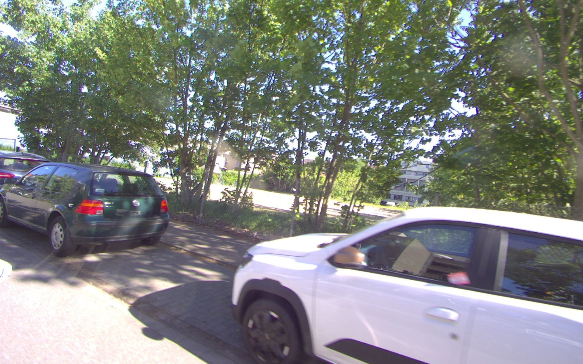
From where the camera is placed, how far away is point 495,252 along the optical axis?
1.80 m

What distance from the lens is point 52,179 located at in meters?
5.15

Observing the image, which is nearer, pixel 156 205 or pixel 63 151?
pixel 156 205

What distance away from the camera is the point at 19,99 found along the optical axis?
16059 mm

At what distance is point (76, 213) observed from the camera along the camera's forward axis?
4.55 m

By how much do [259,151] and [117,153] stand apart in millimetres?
9788

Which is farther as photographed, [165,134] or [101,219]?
[165,134]

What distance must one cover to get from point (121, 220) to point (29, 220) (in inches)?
75.5

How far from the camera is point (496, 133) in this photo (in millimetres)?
5777

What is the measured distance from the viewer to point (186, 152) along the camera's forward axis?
10.2 metres

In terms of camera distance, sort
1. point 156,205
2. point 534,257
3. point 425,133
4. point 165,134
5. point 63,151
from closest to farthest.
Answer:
point 534,257 → point 156,205 → point 425,133 → point 165,134 → point 63,151

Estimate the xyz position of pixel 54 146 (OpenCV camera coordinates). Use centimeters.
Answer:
(-1247, -220, 1571)

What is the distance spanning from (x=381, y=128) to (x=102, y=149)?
13.6 m

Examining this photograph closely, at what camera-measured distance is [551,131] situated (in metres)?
5.09

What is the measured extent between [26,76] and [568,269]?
66.6 ft

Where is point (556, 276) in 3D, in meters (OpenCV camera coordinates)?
(2.15, 0.68, 2.44)

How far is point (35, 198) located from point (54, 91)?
9993 millimetres

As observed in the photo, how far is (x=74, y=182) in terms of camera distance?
15.7ft

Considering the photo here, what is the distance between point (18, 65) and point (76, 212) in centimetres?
1448

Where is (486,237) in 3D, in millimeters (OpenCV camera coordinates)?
(1209, 282, 1869)

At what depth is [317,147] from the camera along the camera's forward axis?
10766mm

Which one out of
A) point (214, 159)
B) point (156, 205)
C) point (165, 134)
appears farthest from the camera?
point (165, 134)

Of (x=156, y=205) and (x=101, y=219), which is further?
(x=156, y=205)
